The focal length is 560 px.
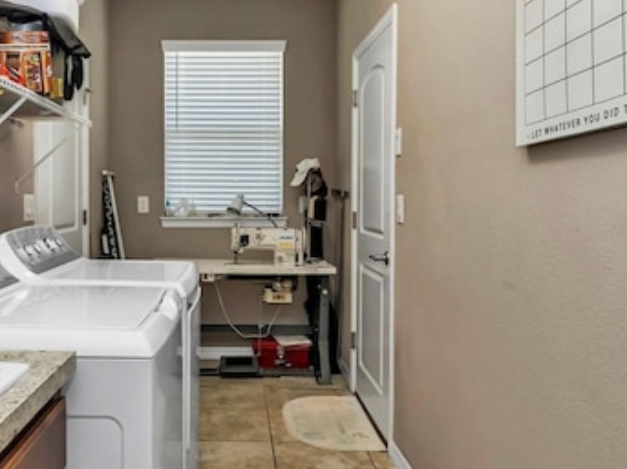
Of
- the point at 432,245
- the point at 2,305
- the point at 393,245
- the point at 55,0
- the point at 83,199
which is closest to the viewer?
the point at 2,305

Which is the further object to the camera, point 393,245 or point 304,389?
point 304,389

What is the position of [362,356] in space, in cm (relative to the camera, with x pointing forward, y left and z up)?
(320, -25, -66)

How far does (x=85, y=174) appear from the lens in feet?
10.3

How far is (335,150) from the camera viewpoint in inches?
156

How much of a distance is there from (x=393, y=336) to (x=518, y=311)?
113 cm

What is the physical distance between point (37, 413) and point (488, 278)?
120 centimetres

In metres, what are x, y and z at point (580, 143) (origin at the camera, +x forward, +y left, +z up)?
(1.20, -0.52, 0.19)

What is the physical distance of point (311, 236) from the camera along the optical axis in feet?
12.8

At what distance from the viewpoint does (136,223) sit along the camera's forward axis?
3820 millimetres

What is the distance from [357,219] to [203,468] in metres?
1.59

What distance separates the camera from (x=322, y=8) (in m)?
3.89

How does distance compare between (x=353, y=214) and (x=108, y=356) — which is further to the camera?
(x=353, y=214)

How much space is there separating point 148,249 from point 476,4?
9.26 ft

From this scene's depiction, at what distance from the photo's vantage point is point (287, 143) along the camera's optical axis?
3.95 metres

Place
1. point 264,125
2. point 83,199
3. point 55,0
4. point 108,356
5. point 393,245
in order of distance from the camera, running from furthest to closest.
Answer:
1. point 264,125
2. point 83,199
3. point 393,245
4. point 55,0
5. point 108,356

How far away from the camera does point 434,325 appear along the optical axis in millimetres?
2083

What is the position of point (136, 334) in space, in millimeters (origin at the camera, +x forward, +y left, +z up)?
(1098, 358, -201)

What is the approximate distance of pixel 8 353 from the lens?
0.95m

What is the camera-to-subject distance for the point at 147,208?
3.82 m

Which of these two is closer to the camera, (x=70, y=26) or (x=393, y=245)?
(x=70, y=26)

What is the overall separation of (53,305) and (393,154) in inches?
65.4

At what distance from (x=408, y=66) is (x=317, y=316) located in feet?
6.02
